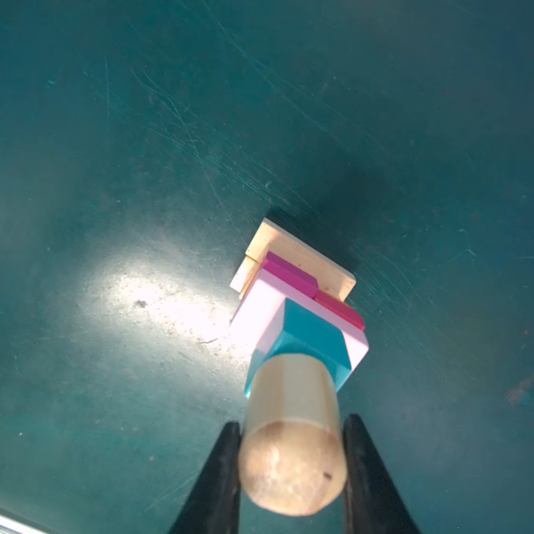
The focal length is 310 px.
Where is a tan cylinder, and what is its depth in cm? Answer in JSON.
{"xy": [294, 473], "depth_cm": 7.9}
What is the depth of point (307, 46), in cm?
19.1
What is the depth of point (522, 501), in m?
0.277
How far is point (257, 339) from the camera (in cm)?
14.4
